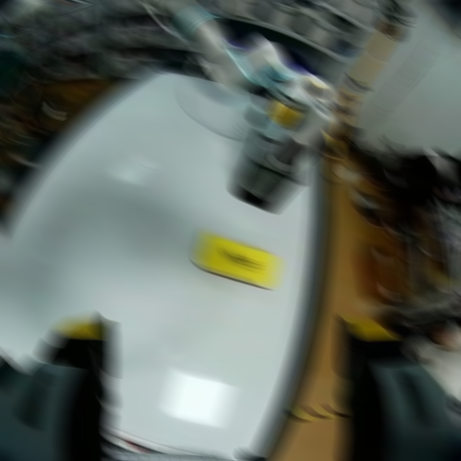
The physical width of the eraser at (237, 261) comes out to 0.053 metres.
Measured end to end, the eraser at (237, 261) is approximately 0.110 metres.
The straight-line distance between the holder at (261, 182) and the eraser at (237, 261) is 0.127 metres.
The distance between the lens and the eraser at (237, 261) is 0.284 metres.
